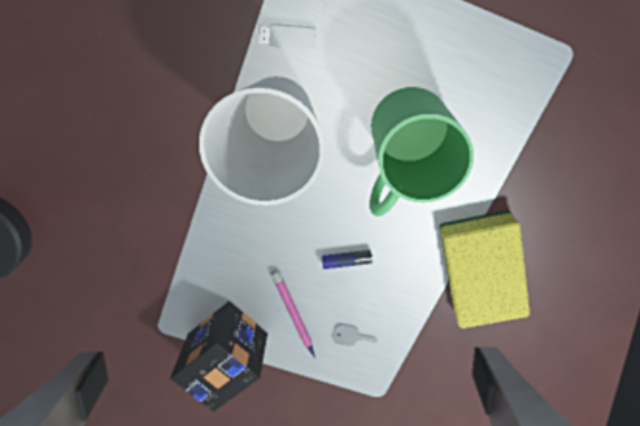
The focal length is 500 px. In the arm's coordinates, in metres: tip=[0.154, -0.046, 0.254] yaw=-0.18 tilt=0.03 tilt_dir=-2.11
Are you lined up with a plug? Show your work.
Plug: pixel (289, 36)
Where the gripper would land: (316, 130)
Gap right in the picture ≈ -0.025 m
Gap up in the picture ≈ 0.055 m
Picture right, in the arm's axes = (cos(yaw), sin(yaw)) = (cos(-0.18), sin(-0.18)) = (0.984, -0.179)
Picture up, in the arm's axes = (-sin(yaw), cos(yaw)) = (0.179, 0.984)
Move = gap right × picture right + gap up × picture up = -0.025 × (0.984, -0.179) + 0.055 × (0.179, 0.984) = (-0.015, 0.059) m
Goal = tip + move = (0.154, -0.046) + (-0.015, 0.059) = (0.139, 0.013) m
Distance to move = √((-0.015)² + 0.059²) = 0.061 m
Lined up (within 0.02 m)? 0.061 ≥ 0.02, so no
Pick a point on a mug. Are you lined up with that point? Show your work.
Mug: pixel (417, 149)
Where the gripper would land: (316, 130)
Gap right in the picture ≈ 0.090 m
Gap up in the picture ≈ -0.048 m
Picture right, in the arm's axes = (cos(yaw), sin(yaw)) = (cos(-0.18), sin(-0.18)) = (0.984, -0.179)
Picture up, in the arm's axes = (-sin(yaw), cos(yaw)) = (0.179, 0.984)
Move = gap right × picture right + gap up × picture up = 0.090 × (0.984, -0.179) + (-0.048) × (0.179, 0.984) = (0.080, -0.063) m
Goal = tip + move = (0.154, -0.046) + (0.080, -0.063) = (0.234, -0.109) m
Distance to move = √(0.080² + (-0.063)²) = 0.102 m
Lined up (within 0.02 m)? 0.102 ≥ 0.02, so no
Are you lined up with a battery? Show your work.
Battery: pixel (347, 259)
Where the gripper would land: (316, 130)
Gap right in the picture ≈ 0.027 m
Gap up in the picture ≈ -0.159 m
Picture right, in the arm's axes = (cos(yaw), sin(yaw)) = (cos(-0.18), sin(-0.18)) = (0.984, -0.179)
Picture up, in the arm's axes = (-sin(yaw), cos(yaw)) = (0.179, 0.984)
Move = gap right × picture right + gap up × picture up = 0.027 × (0.984, -0.179) + (-0.159) × (0.179, 0.984) = (-0.002, -0.161) m
Goal = tip + move = (0.154, -0.046) + (-0.002, -0.161) = (0.152, -0.207) m
Distance to move = √((-0.002)² + (-0.161)²) = 0.161 m
Lined up (within 0.02 m)? 0.161 ≥ 0.02, so no
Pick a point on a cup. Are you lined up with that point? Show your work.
Cup: pixel (264, 143)
Where the gripper would land: (316, 130)
Gap right in the picture ≈ -0.049 m
Gap up in the picture ≈ -0.037 m
Picture right, in the arm's axes = (cos(yaw), sin(yaw)) = (cos(-0.18), sin(-0.18)) = (0.984, -0.179)
Picture up, in the arm's axes = (-sin(yaw), cos(yaw)) = (0.179, 0.984)
Move = gap right × picture right + gap up × picture up = -0.049 × (0.984, -0.179) + (-0.037) × (0.179, 0.984) = (-0.055, -0.028) m
Goal = tip + move = (0.154, -0.046) + (-0.055, -0.028) = (0.099, -0.074) m
Distance to move = √((-0.055)² + (-0.028)²) = 0.062 m
Lined up (within 0.02 m)? 0.062 ≥ 0.02, so no
